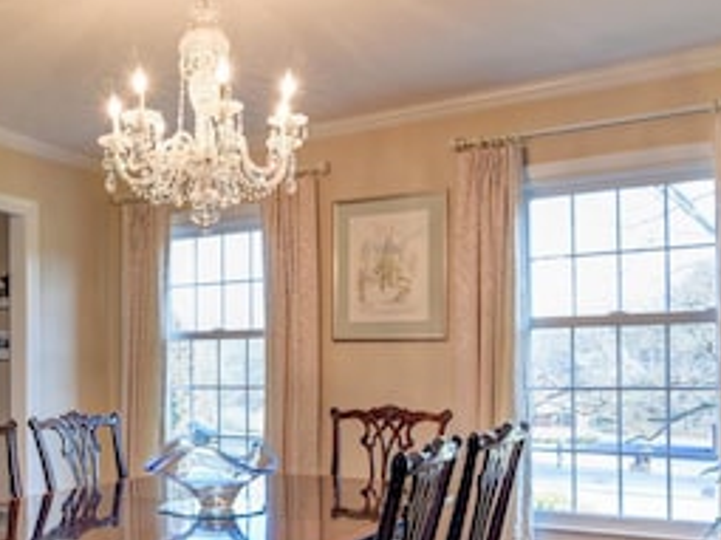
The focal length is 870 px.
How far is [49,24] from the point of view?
3.28 meters

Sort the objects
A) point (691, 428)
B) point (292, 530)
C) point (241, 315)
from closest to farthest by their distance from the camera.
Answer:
point (292, 530)
point (691, 428)
point (241, 315)

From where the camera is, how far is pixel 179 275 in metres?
5.28

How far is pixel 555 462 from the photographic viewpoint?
14.5 feet

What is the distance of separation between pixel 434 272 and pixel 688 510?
5.19 ft

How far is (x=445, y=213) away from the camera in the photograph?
183 inches

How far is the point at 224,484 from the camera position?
249 centimetres

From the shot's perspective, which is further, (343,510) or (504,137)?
(504,137)

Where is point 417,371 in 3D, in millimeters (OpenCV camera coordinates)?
(265, 537, 4630)

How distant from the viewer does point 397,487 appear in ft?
5.67

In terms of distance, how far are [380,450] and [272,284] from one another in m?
1.41

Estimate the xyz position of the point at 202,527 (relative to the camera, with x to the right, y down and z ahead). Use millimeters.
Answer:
(-441, 720, 2339)

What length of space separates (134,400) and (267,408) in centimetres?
90

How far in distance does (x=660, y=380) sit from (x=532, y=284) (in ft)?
2.34

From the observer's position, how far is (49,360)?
4873mm

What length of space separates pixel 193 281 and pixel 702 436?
9.17 ft

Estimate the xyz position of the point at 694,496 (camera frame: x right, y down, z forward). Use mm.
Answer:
(1438, 1026, 4193)

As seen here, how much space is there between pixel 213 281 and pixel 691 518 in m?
2.76

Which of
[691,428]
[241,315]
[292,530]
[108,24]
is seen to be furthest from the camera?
[241,315]

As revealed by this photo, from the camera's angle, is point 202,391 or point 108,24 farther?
point 202,391

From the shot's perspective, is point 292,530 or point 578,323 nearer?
point 292,530

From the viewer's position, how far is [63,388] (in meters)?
4.96

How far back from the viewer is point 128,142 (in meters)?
2.67
